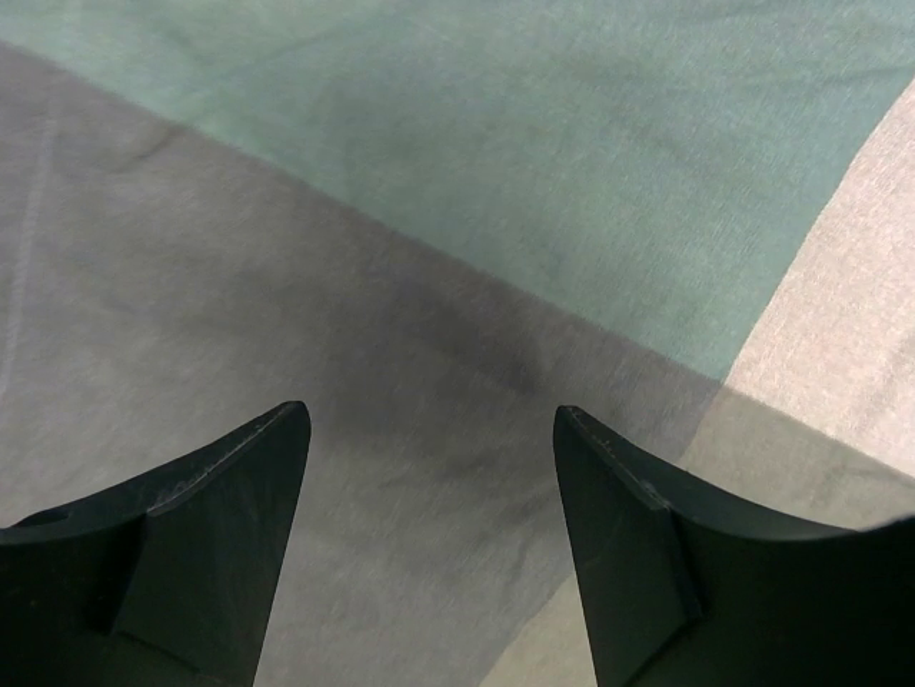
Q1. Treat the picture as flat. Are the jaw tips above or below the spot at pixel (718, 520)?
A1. In the picture, the jaw tips are above the spot at pixel (718, 520).

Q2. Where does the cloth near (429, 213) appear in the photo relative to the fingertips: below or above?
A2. The cloth near (429, 213) appears above the fingertips in the photo.

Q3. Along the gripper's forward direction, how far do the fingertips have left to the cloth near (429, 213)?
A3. Around 1.6 in forward.

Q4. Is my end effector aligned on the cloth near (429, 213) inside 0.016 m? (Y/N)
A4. N

